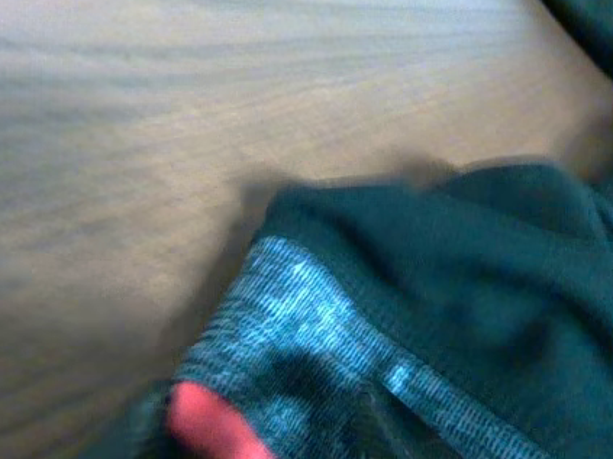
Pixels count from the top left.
Find the depth of the waistband at (306, 323). Answer in mm. -> 116
Find the depth of the point at (455, 254). Answer in mm. -> 142
Find the depth of the point at (177, 398). Answer in mm. -> 93
Find the depth of the point at (434, 116). Answer in mm. -> 212
Find the depth of the point at (396, 396). Answer in mm. -> 118
Find the depth of the point at (161, 229). Answer in mm. -> 121
